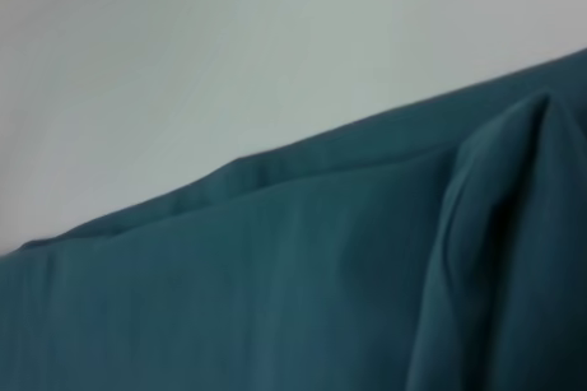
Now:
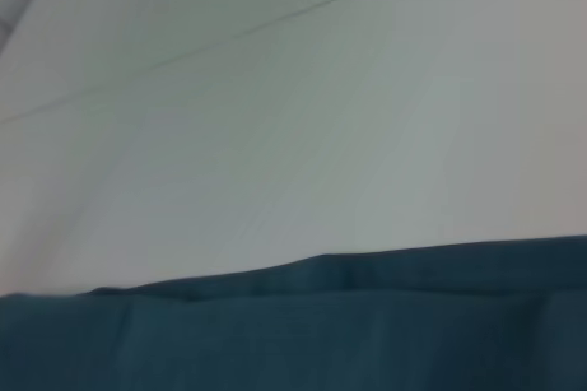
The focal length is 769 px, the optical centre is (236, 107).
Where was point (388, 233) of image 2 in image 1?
[296, 123]
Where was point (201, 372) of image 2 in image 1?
[132, 304]
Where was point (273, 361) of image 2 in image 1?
[198, 277]
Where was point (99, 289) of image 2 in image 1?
[28, 243]
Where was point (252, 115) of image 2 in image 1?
[150, 31]
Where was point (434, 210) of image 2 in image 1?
[337, 89]
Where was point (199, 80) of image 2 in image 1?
[94, 7]
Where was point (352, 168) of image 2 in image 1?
[252, 64]
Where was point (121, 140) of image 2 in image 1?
[28, 86]
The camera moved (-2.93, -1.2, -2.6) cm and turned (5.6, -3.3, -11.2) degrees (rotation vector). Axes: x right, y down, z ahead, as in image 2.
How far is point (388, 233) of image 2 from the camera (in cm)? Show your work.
In image 1: (296, 123)
Lens distortion: small
Corrected for the turn = (296, 123) rotated by (-5.6, 3.3, 11.2) degrees = (329, 214)
Shift in x = 329 - 388 = -59 px
Pixels from centre = 329 - 236 = 93 px
Depth = (focal length * move right - pixels from centre * move ahead) / shift = (769 * (-2.93) - 93 * (-2.6)) / (-59) = (-2253.17 - (-241.8)) / (-59) = -2011.37 / (-59) = 34.1 cm
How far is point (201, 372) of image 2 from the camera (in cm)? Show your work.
In image 1: (132, 304)
Lens distortion: small
Corrected for the turn = (132, 304) rotated by (-5.6, 3.3, 11.2) degrees = (130, 364)
Shift in x = 130 - 201 = -71 px
Pixels from centre = 130 - 236 = -106 px
Depth = (focal length * move right - pixels from centre * move ahead) / shift = (769 * (-2.93) - (-106) * (-2.6)) / (-71) = (-2253.17 - 275.6) / (-71) = -2528.77 / (-71) = 35.6 cm
